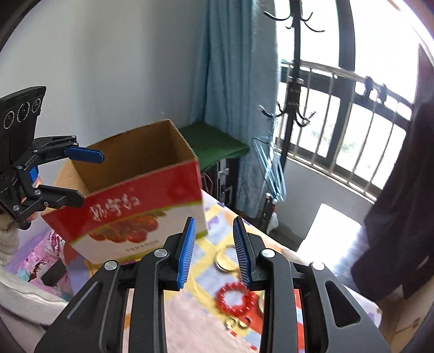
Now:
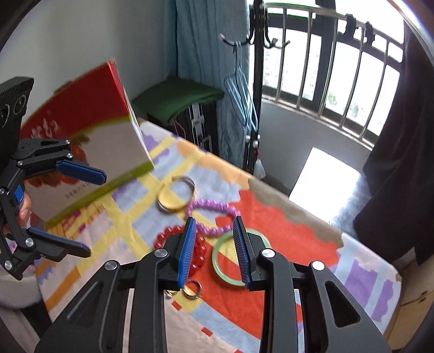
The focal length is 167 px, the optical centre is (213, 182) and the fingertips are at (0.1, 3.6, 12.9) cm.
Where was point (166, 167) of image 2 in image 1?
[218, 234]
